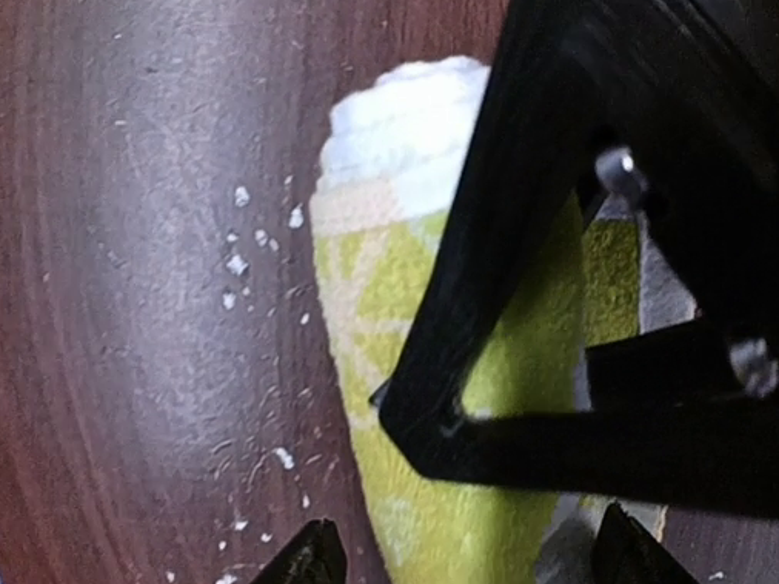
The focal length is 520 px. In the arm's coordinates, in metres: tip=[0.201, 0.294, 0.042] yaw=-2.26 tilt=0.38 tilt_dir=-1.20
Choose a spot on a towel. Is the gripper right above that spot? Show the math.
Towel: pixel (488, 563)
Going straight down, the gripper lands at: (471, 547)
Error right in the image ~ 0.000 m
Error up in the image ~ 0.004 m
Image right, in the arm's axes = (cos(yaw), sin(yaw)) = (cos(-2.26), sin(-2.26)) = (-0.636, -0.772)
Image up, in the arm's axes = (-sin(yaw), cos(yaw)) = (0.772, -0.636)
Move = error right * image right + error up * image up = 0.000 * (-0.636, -0.772) + 0.004 * (0.772, -0.636) = (0.003, -0.003) m
New position = tip + move = (0.201, 0.294) + (0.003, -0.003) = (0.204, 0.291) m
Distance to move = sqrt(0.003**2 + (-0.003)**2) = 0.004 m
Lined up (within 0.02 m)? 0.004 < 0.02, so yes
